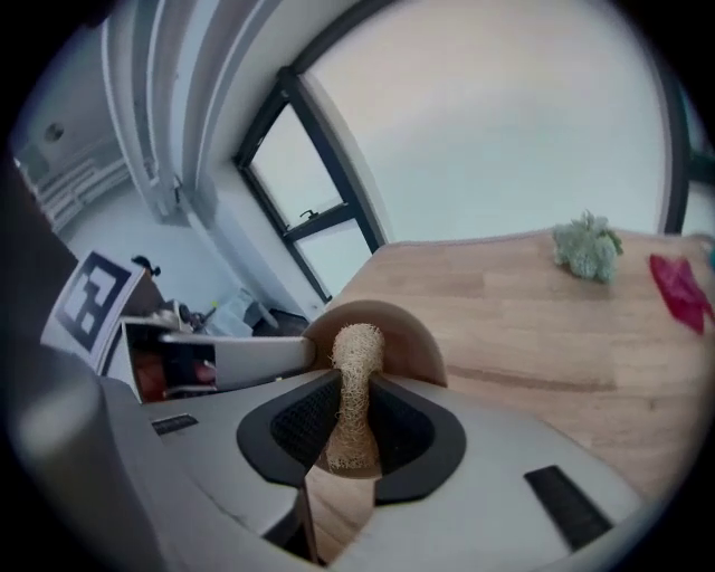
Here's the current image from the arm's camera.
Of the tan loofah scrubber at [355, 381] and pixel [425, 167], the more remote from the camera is pixel [425, 167].
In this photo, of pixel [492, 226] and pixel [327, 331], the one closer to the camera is pixel [327, 331].
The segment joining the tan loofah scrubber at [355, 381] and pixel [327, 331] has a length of 4.5 cm.
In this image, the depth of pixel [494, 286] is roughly 26.6 cm.
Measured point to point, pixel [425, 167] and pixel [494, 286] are 63.9 cm apart.
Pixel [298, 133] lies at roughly 73.6 cm from the camera.
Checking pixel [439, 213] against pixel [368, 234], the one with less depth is pixel [439, 213].
